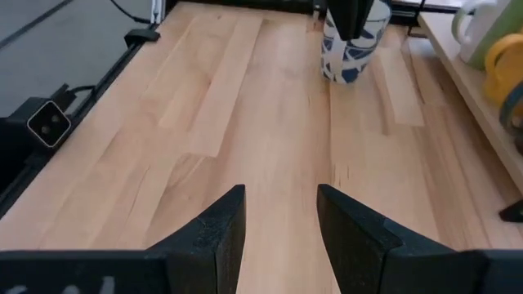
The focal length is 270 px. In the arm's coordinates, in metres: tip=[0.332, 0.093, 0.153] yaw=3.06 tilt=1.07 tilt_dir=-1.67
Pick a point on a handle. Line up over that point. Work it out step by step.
Handle: at (512, 39)
Spot straight below the gripper: (264, 291)
Gap right in the picture ≈ 0.265 m
Gap up in the picture ≈ 0.217 m
Picture right, in the arm's axes = (cos(yaw), sin(yaw)) = (cos(3.06), sin(3.06)) = (-0.997, 0.082)
Picture up, in the arm's axes = (-sin(yaw), cos(yaw)) = (-0.082, -0.997)
Move = gap right · picture right + gap up · picture up = 0.265 · (-0.997, 0.082) + 0.217 · (-0.082, -0.997) = (-0.282, -0.195) m
Target = tip + move = (0.332, 0.093) + (-0.282, -0.195) = (0.050, -0.102) m
Length of the move = √((-0.282)² + (-0.195)²) = 0.343 m
Lined up before moving (within 0.02 m)? 0.343 ≥ 0.02, so no
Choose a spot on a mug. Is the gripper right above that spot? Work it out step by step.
Mug: at (496, 21)
Spot straight below the gripper: (264, 291)
Gap right in the picture ≈ 0.297 m
Gap up in the picture ≈ 0.288 m
Picture right, in the arm's axes = (cos(yaw), sin(yaw)) = (cos(3.06), sin(3.06)) = (-0.997, 0.082)
Picture up, in the arm's axes = (-sin(yaw), cos(yaw)) = (-0.082, -0.997)
Move = gap right · picture right + gap up · picture up = 0.297 · (-0.997, 0.082) + 0.288 · (-0.082, -0.997) = (-0.320, -0.263) m
Target = tip + move = (0.332, 0.093) + (-0.320, -0.263) = (0.012, -0.170) m
Length of the move = √((-0.320)² + (-0.263)²) = 0.414 m
Lined up (within 0.02 m)? 0.414 ≥ 0.02, so no
